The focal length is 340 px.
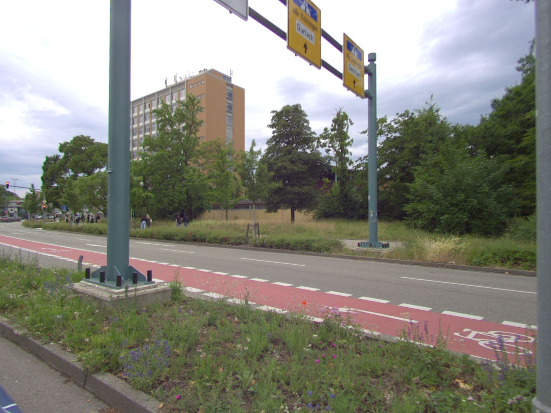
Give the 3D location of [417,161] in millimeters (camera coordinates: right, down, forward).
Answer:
(11543, -3592, 28857)

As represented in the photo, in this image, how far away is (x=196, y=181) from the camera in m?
37.2

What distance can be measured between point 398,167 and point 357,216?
6.10 meters

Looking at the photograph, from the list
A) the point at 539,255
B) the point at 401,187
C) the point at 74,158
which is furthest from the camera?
the point at 74,158

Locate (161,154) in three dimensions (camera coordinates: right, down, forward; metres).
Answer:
(-12.43, -5.51, 36.64)

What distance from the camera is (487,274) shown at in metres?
10.2

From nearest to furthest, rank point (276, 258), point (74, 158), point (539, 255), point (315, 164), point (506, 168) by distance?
1. point (539, 255)
2. point (276, 258)
3. point (506, 168)
4. point (315, 164)
5. point (74, 158)

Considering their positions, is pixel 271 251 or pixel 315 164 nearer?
pixel 271 251

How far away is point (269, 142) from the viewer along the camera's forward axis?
105 ft

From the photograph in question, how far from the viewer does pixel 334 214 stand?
118 ft

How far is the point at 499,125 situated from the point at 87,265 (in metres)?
30.5

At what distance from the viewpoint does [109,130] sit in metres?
5.02

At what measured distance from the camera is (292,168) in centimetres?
2906

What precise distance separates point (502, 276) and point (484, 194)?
36.2 feet

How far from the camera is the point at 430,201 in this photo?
21045 millimetres

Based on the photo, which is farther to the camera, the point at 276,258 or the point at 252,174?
the point at 252,174

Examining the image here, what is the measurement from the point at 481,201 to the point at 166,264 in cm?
1695

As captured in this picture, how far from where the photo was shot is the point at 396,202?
27.4m

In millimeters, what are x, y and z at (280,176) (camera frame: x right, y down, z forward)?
(470, -2973, 34851)

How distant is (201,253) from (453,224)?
13.5 m

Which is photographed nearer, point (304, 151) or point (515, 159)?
point (515, 159)

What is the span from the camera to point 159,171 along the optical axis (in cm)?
3932

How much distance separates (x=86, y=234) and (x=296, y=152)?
20.9 metres
